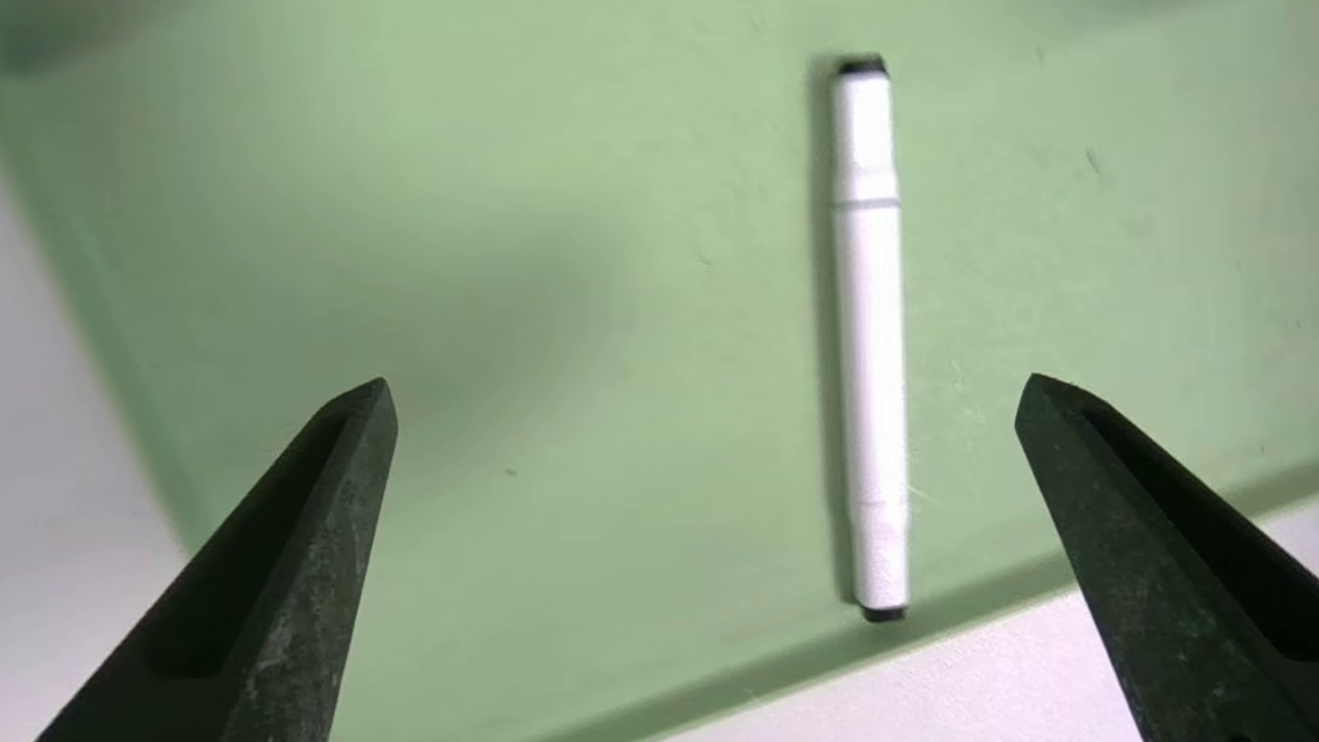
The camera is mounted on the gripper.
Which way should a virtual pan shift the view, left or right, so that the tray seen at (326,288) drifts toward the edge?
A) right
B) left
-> A
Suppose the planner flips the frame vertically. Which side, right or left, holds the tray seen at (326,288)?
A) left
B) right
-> A
